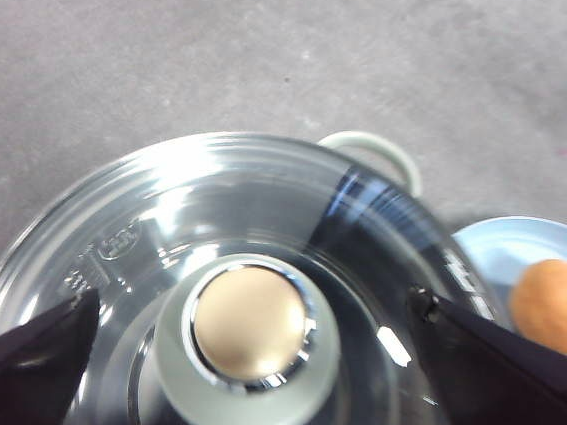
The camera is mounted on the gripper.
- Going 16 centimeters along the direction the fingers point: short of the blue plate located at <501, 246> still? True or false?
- true
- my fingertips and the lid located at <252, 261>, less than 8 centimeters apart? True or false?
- true
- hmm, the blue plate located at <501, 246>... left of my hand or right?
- Should be right.
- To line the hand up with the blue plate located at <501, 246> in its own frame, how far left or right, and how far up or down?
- The gripper should go 20.5 centimeters right and 9.0 centimeters down.
